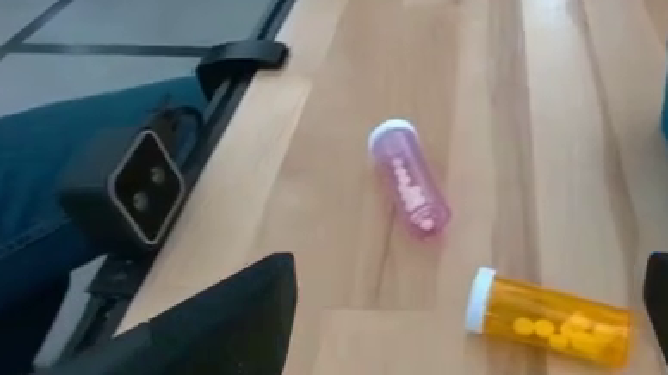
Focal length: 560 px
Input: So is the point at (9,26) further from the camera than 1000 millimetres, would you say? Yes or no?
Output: yes
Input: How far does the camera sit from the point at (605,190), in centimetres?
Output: Depth: 27.0 centimetres.
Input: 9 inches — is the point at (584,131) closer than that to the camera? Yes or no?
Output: no
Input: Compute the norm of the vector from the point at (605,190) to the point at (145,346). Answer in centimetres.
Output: I get 25.7 centimetres.
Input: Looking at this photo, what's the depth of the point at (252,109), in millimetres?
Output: The camera is 365 millimetres from the point at (252,109).
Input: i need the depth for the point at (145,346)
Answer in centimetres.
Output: 7.2 centimetres, roughly.
